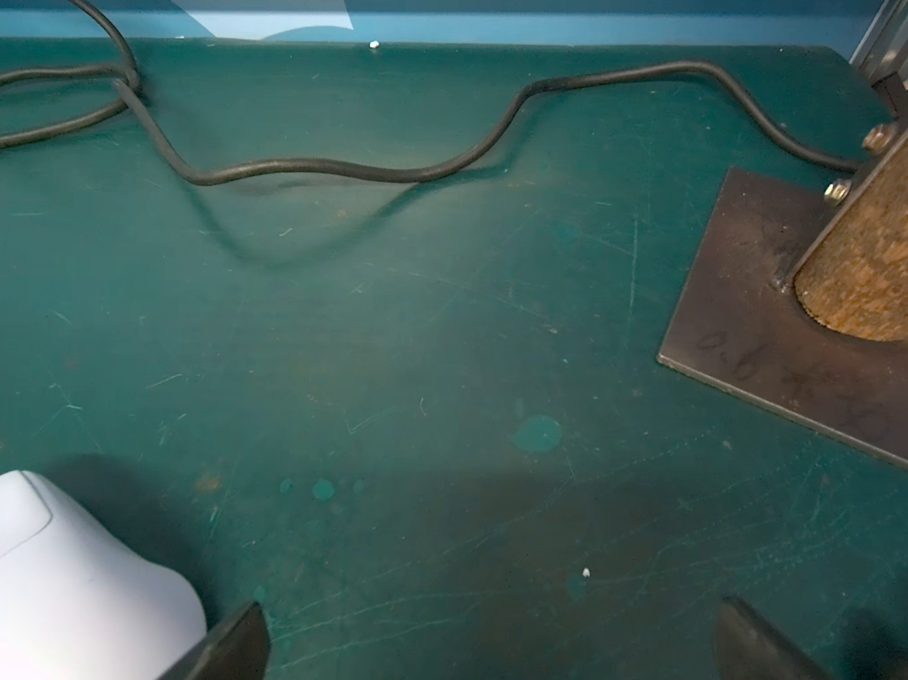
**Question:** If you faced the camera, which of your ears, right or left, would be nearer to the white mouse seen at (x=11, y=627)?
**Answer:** right

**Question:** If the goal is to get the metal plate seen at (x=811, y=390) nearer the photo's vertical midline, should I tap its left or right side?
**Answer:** right

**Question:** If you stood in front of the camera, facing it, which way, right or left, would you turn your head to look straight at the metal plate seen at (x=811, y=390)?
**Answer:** left

